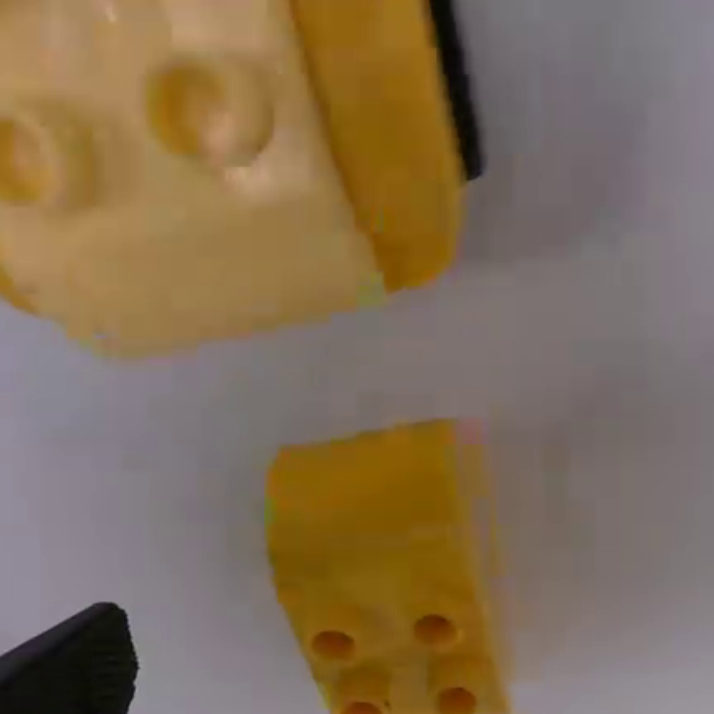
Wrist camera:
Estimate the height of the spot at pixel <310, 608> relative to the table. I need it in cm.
Its height is 2.3 centimeters.

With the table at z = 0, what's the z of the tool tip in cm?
I'd estimate 2.9 centimeters.

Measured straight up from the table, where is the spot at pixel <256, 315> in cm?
It's 3.0 centimeters up.

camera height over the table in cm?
The camera is at 9.9 centimeters.

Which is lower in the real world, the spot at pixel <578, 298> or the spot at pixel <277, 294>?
The spot at pixel <578, 298> is lower.

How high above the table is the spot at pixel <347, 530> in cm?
It's 2.0 centimeters up.

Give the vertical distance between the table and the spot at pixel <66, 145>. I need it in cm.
It's 4.0 centimeters up.

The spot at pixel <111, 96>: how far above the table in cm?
Its height is 4.0 centimeters.

